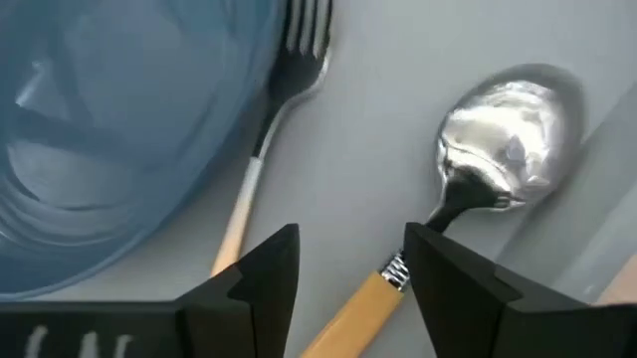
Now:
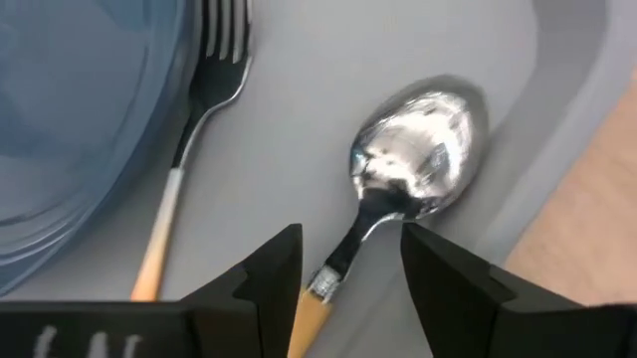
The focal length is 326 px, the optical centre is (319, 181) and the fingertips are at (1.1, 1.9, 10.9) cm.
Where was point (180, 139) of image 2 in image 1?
[260, 130]
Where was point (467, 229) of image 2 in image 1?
[568, 224]
